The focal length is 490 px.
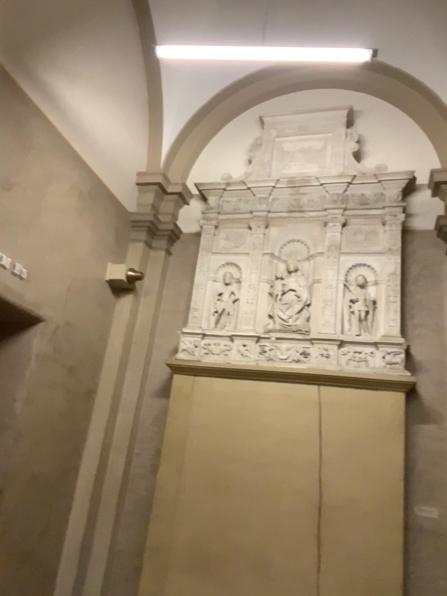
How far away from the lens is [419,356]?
4.35 m

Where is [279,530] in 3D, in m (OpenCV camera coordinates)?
(0.46, 1.95, 4.09)

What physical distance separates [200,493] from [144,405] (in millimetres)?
1061

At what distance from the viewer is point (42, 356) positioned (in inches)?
161

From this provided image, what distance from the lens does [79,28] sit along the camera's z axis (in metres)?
4.42

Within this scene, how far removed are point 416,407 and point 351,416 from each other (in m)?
0.56

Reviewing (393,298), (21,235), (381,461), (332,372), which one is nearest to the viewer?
(21,235)

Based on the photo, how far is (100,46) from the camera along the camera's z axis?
4.76 meters

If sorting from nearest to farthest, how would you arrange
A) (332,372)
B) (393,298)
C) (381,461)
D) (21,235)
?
(21,235) < (381,461) < (332,372) < (393,298)

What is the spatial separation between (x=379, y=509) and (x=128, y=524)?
224cm

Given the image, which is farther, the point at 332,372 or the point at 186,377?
the point at 186,377

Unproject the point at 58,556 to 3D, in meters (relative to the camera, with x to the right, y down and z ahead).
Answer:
(-1.44, 2.26, 4.27)

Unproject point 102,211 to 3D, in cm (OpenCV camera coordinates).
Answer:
(-121, -84, 488)

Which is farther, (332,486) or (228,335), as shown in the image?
(228,335)

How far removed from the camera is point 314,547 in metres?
3.98

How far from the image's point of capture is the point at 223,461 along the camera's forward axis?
14.5 ft

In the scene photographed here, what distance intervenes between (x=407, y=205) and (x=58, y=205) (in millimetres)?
3252

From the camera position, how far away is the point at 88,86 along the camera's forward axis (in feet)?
15.1

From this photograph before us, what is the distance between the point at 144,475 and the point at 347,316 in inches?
97.0

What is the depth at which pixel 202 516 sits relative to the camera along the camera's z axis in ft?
14.1

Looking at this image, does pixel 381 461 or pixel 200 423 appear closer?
pixel 381 461

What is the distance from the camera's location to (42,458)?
13.4 feet

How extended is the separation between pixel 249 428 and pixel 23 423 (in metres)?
1.92
